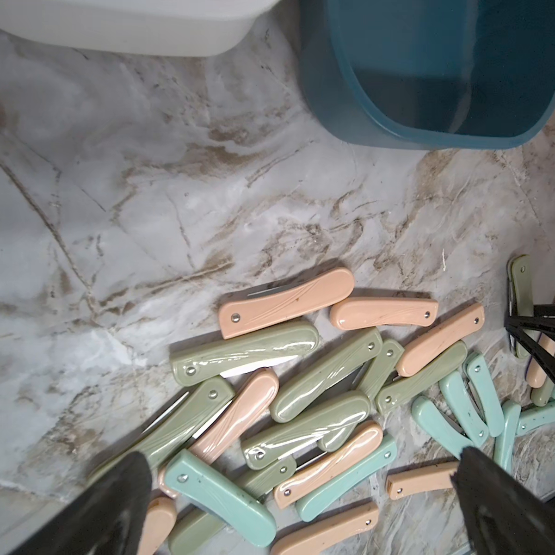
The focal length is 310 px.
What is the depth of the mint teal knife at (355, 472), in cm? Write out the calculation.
Actual span ≈ 9.6 cm
Endpoints: (300, 515), (396, 442)
Span in the image = √((396 − 300)² + (515 − 442)²) = 121 px
Distance = focal length × actual span ÷ span in the image = 310 × 9.6 ÷ 121 = 24.6 cm
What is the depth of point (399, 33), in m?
0.21
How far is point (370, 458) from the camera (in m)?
0.26
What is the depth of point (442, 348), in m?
0.27
